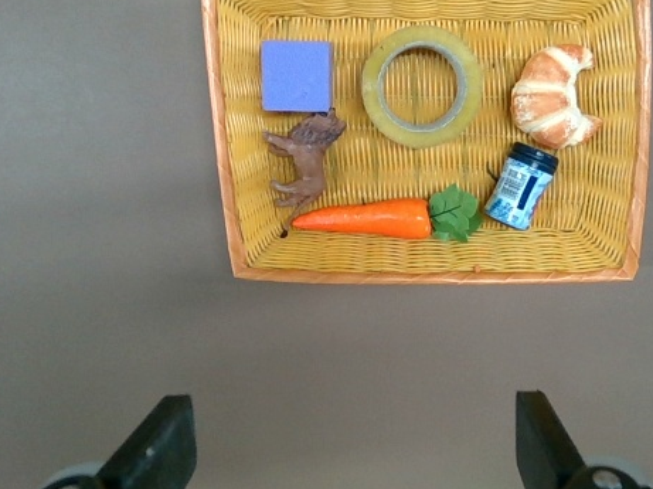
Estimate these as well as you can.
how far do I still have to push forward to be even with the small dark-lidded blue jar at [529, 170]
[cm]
Estimated 36.3 cm.

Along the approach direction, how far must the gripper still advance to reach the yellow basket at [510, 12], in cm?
Roughly 37.7 cm ahead of the tips.

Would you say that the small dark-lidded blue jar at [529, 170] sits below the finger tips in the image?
No.

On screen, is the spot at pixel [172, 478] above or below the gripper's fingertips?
The spot at pixel [172, 478] appears below the gripper's fingertips in the photo.

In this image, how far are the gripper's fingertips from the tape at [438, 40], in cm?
Roughly 39.4 cm.

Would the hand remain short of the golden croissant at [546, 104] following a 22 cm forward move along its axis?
Yes.

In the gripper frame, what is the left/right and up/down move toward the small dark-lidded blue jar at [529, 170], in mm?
It's 143 mm to the right and 48 mm up in the gripper's frame.

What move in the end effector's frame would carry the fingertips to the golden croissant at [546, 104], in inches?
In gripper coordinates, the offset from the fingertips to the golden croissant at [546, 104] is 6.1 in to the right, 4.3 in up and 13.9 in forward.

